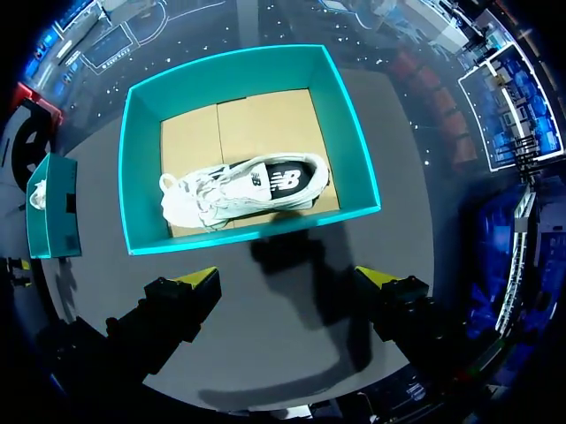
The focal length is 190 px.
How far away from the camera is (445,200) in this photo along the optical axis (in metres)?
0.41

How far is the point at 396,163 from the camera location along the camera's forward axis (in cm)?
39.8

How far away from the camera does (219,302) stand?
334 millimetres

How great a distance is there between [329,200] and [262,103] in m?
0.25

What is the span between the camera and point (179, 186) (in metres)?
0.28

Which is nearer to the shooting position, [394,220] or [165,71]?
[165,71]

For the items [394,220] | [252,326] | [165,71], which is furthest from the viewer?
[394,220]

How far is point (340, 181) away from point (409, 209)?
0.22 meters

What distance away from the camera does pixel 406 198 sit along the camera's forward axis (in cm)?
39.4

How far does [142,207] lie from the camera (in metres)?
0.25

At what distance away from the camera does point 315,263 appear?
360 millimetres

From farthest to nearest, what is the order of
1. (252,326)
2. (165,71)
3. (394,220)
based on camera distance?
(394,220) → (252,326) → (165,71)

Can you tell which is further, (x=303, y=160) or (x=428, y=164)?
(x=428, y=164)

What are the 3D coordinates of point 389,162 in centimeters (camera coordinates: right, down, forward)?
(24.6, -10.0, 39.6)

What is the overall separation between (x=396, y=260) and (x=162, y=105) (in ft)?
2.07

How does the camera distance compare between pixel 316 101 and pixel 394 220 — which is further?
pixel 394 220

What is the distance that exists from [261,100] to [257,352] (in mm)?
575

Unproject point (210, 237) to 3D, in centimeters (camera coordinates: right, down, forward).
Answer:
(-10.5, 4.6, 23.8)

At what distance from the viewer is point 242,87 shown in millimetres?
323

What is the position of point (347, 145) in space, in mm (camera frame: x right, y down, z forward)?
(95, -93, 278)

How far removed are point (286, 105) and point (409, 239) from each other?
0.43 metres

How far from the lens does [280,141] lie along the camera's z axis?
36.3 centimetres

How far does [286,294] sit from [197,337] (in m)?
0.25
